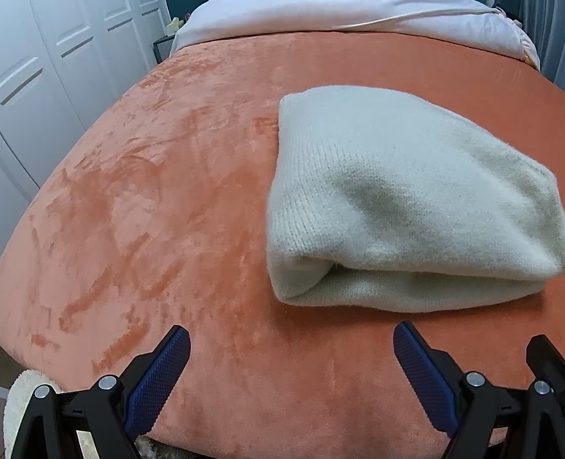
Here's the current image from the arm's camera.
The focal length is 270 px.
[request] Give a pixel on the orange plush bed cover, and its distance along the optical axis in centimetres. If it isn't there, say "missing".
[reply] <138, 183>, 29.2 centimeters
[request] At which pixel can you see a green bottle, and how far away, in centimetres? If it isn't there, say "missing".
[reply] missing
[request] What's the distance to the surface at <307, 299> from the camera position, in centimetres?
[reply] Somewhere near 15.2 centimeters.
